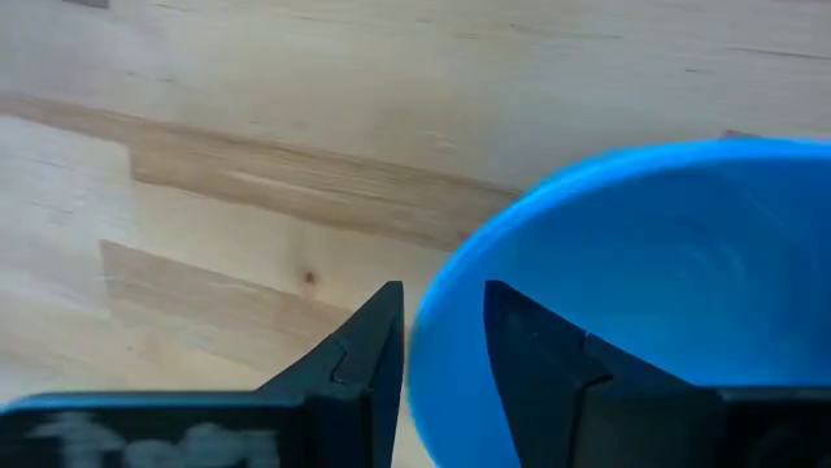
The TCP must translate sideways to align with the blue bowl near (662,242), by 5.8 centimeters to the right.
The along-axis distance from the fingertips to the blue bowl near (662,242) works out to 1.2 centimeters.
